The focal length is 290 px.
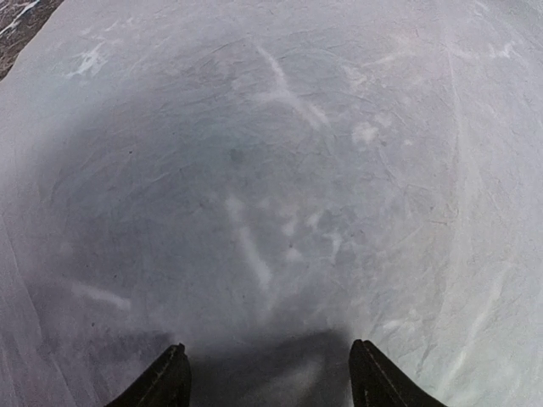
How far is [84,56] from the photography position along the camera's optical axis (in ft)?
0.460

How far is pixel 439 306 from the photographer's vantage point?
10.1cm

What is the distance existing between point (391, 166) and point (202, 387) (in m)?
0.119

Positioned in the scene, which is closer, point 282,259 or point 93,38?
point 282,259

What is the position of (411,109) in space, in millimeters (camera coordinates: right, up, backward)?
(75, 48, -129)

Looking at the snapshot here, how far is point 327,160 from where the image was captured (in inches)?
4.71

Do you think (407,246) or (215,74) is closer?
(407,246)

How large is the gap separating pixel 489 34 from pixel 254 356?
0.277 meters

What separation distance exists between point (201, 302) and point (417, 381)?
0.094 meters

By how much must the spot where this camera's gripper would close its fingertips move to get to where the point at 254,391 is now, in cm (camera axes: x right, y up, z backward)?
(-0.6, -1.5, 0.0)

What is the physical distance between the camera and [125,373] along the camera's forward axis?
93mm

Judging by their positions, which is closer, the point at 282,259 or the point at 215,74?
the point at 282,259

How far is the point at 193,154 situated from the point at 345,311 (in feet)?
0.289

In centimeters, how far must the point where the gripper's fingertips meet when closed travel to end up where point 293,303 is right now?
2.2

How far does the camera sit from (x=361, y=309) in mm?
102

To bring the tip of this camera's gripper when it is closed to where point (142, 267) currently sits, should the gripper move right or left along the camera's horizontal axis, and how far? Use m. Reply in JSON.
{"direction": "left", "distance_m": 0.050}

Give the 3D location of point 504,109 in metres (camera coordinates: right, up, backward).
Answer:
(0.152, 0.060, -0.134)

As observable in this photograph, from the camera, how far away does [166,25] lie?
0.479 feet

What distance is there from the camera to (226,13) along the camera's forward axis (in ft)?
0.487

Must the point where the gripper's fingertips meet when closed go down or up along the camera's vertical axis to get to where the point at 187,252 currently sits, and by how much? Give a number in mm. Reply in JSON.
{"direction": "up", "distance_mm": 36}

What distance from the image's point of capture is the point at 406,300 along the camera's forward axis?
103 millimetres

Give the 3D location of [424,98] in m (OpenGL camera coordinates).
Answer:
(0.085, 0.056, -0.132)

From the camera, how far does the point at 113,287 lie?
10.3 cm

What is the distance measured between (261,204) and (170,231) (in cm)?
3.7

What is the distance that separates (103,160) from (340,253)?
0.362 ft
